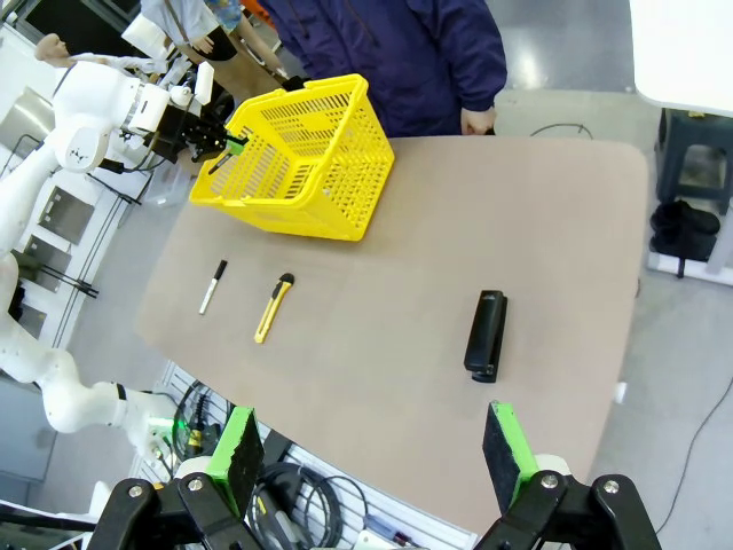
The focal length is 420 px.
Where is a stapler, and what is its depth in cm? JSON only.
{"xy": [487, 334], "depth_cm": 50.2}
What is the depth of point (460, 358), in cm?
55.6
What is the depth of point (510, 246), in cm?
57.9
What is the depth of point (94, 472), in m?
2.57
